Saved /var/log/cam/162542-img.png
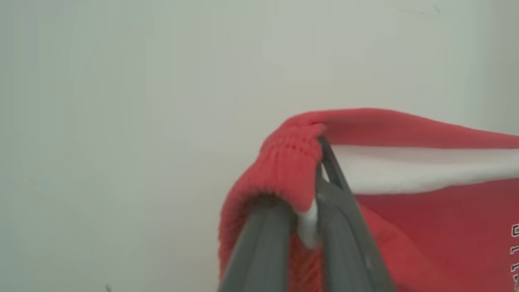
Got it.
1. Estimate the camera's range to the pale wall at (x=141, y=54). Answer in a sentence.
I'd estimate 264 millimetres.
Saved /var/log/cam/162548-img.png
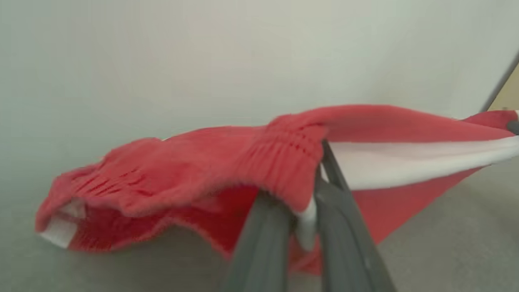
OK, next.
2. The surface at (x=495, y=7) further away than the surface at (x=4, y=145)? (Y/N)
Y
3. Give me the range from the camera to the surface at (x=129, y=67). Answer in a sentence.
The surface at (x=129, y=67) sits about 338 millimetres away.
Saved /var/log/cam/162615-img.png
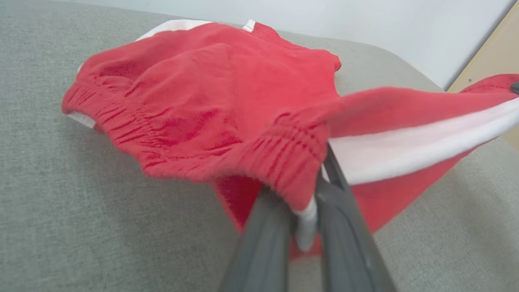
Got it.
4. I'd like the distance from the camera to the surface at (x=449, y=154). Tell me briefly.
Around 161 millimetres.
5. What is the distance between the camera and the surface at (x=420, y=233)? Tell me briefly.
Roughly 251 millimetres.
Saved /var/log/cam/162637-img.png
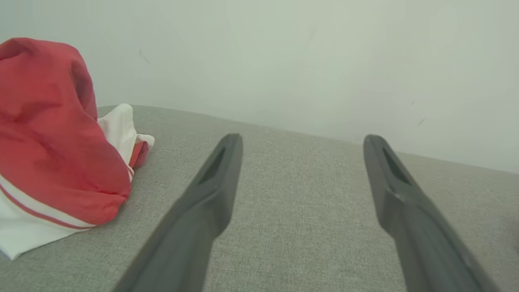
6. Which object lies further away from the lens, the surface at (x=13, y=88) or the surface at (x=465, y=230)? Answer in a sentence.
The farther one is the surface at (x=465, y=230).
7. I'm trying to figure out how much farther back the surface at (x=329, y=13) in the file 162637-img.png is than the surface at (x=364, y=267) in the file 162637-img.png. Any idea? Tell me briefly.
About 293 millimetres further away.
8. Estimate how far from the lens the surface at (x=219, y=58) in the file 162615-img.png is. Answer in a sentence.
It's about 260 millimetres away.
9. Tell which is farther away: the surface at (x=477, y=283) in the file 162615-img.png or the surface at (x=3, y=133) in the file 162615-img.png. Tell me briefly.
The surface at (x=477, y=283) in the file 162615-img.png, I'd say.
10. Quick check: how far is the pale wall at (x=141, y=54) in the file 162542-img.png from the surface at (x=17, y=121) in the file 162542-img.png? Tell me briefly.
Looks like 103 millimetres.
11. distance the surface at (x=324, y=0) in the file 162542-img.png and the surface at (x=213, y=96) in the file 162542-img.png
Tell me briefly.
Roughly 174 millimetres.
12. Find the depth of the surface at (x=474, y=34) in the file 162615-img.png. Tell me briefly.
Roughly 1113 millimetres from the viewpoint.
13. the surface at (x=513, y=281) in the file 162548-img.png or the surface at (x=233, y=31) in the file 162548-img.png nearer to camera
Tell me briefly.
Going with the surface at (x=513, y=281) in the file 162548-img.png.
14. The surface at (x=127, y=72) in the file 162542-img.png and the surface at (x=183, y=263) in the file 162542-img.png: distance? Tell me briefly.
Estimated: 190 millimetres.
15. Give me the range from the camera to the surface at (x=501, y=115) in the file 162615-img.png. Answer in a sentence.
Its depth is about 215 millimetres.
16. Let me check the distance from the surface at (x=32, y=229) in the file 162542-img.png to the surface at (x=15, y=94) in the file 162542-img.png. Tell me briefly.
Close to 105 millimetres.
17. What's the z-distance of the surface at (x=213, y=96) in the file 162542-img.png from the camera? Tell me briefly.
Around 301 millimetres.
